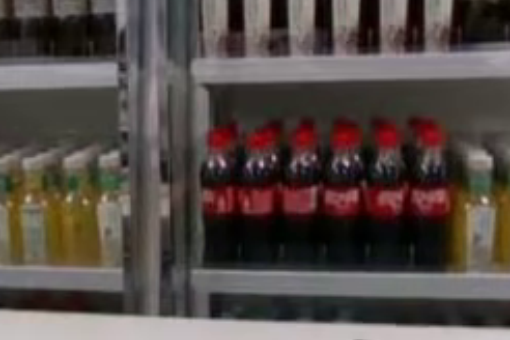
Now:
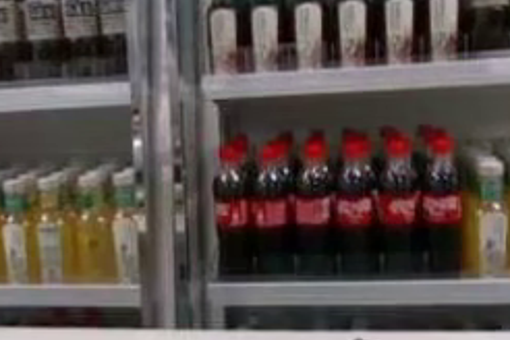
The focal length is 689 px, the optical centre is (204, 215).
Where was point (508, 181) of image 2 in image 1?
[498, 176]
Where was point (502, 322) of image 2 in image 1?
[486, 317]
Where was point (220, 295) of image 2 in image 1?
[204, 282]
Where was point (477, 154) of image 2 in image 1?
[468, 147]
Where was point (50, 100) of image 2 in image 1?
[37, 79]
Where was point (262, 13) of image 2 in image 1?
out of view
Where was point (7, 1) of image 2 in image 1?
out of view
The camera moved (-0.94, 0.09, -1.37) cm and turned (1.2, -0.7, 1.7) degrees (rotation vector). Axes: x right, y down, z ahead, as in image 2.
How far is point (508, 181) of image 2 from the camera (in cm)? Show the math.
In image 1: (498, 176)
Lens distortion: small
Corrected for the turn = (498, 176) rotated by (-1.2, 0.7, -1.7) degrees = (507, 181)
Parallax in x = 507 - 508 = -1 px, too small to triangulate
Depth ≈ 116.4 cm
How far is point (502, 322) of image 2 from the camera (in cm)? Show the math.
In image 1: (486, 317)
Lens distortion: small
Corrected for the turn = (486, 317) rotated by (-1.2, 0.7, -1.7) degrees = (500, 324)
Parallax in x = 500 - 502 = -2 px, too small to triangulate
Depth ≈ 128.5 cm
